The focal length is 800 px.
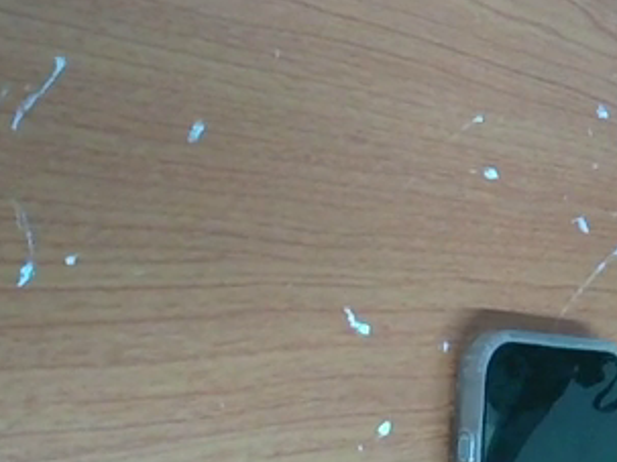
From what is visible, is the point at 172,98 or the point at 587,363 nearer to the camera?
the point at 172,98

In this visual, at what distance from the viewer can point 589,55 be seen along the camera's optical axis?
293 mm

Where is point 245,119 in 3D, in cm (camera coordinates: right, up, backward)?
(-1.6, 2.9, -21.2)

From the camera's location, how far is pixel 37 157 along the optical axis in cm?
18.3

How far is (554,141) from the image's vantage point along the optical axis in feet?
0.910

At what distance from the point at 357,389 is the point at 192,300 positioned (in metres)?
0.055

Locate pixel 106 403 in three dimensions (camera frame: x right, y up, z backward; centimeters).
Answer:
(-4.6, -4.0, -18.6)

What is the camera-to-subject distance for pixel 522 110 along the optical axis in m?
0.270

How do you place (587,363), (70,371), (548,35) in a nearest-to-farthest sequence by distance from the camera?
(70,371) → (587,363) → (548,35)

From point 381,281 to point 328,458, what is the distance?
52 millimetres

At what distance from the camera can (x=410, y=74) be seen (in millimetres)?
245

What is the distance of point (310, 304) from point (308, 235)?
1.9cm

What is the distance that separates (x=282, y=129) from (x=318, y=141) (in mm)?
12

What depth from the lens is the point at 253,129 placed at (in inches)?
8.40

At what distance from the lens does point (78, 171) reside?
0.617ft

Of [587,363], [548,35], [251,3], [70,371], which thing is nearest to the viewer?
[70,371]

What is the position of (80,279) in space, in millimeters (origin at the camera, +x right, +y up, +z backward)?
(-51, -11, -185)

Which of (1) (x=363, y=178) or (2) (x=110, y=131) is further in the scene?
(1) (x=363, y=178)

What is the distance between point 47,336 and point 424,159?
121 millimetres

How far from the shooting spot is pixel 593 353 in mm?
260

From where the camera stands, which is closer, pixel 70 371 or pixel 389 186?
pixel 70 371

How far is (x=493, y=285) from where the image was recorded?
0.255 m
